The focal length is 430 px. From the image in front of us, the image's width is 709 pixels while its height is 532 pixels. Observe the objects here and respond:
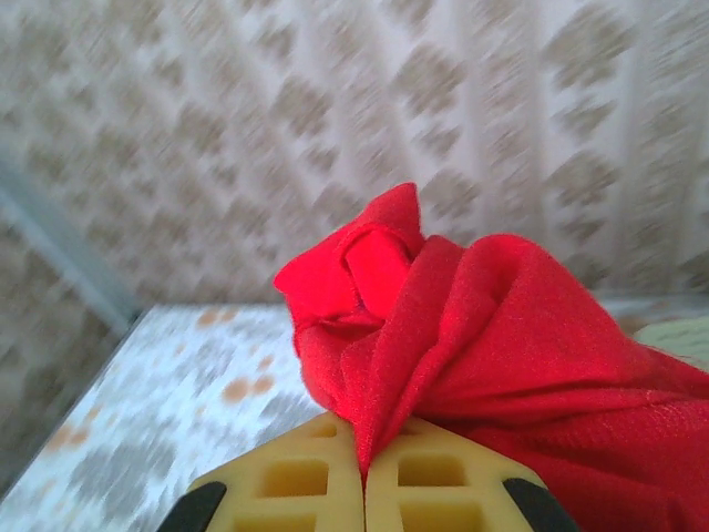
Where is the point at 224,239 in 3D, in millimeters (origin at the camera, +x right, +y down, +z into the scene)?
(-202, -39, 653)

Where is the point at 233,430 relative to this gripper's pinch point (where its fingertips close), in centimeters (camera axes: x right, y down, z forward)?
(-15.8, 17.2, 44.9)

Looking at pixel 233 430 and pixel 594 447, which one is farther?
pixel 233 430

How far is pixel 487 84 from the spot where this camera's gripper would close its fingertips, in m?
0.403

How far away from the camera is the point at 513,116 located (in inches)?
16.89

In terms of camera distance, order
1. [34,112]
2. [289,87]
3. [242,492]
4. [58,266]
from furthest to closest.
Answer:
[58,266] → [34,112] → [289,87] → [242,492]

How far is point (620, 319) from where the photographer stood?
1.636 ft

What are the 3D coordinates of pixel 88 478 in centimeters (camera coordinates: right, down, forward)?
(-34.8, 27.4, 55.2)

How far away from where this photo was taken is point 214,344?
0.676 m

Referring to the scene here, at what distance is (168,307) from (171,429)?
0.273 m

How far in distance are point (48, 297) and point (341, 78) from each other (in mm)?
615

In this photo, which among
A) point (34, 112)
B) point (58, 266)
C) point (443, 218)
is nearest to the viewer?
point (443, 218)

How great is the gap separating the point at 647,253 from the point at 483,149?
0.764ft

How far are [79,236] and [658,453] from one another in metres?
0.837

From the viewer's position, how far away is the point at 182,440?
0.553m

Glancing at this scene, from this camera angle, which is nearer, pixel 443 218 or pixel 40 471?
pixel 443 218

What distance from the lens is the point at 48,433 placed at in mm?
697

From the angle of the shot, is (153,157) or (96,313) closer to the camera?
(153,157)

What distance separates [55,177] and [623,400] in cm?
77.4

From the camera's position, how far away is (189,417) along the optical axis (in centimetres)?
58.0

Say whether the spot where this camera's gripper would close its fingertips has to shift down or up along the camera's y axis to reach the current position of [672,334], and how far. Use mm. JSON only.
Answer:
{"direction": "down", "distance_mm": 26}

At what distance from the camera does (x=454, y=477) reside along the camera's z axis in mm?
70

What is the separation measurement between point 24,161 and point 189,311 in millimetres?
334

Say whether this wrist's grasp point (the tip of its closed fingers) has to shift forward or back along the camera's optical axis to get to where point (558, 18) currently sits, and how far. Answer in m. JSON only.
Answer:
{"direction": "forward", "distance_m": 0.271}

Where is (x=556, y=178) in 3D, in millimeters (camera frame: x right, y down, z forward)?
(214, -93, 462)

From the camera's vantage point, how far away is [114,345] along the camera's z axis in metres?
0.820

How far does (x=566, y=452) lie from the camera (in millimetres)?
91
